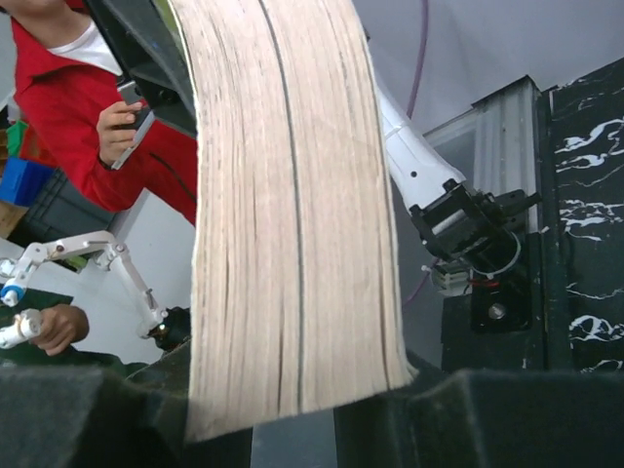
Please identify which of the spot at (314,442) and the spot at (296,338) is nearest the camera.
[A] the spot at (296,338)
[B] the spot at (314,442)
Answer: A
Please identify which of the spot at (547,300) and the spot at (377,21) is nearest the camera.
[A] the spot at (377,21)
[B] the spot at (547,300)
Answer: B
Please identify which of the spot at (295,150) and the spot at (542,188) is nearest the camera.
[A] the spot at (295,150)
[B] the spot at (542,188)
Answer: A
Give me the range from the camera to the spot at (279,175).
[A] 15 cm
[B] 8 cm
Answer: B
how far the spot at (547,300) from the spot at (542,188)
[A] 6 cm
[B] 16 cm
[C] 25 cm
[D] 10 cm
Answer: B
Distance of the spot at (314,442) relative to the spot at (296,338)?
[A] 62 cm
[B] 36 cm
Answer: A
